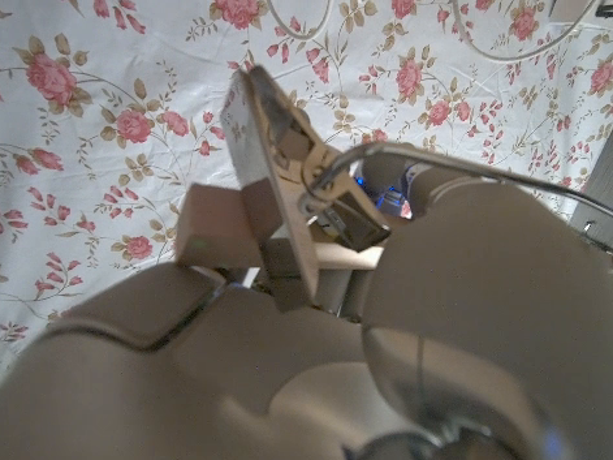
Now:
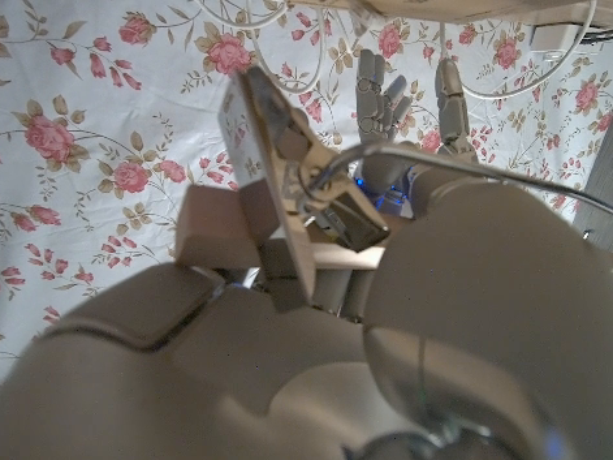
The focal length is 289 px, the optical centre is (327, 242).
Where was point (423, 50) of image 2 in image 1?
[438, 13]
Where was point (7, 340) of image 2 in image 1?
[10, 283]
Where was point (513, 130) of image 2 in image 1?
[524, 107]
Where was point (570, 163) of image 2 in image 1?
[579, 147]
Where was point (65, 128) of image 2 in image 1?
[67, 69]
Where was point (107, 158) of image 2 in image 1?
[110, 104]
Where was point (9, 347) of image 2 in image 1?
[13, 289]
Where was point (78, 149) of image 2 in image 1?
[81, 92]
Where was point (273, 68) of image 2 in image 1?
[283, 19]
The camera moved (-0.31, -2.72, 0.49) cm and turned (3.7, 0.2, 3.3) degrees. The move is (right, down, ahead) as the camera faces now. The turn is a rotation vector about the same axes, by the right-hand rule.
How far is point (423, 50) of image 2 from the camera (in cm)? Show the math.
Match in image 1: (438, 13)
Lens distortion: small, but non-square pixels can throw off triangulation
Depth by eye ≈ 56.4 cm
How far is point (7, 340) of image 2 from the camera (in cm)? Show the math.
Match in image 1: (10, 283)
Lens distortion: small, but non-square pixels can throw off triangulation
Depth by eye ≈ 53.2 cm
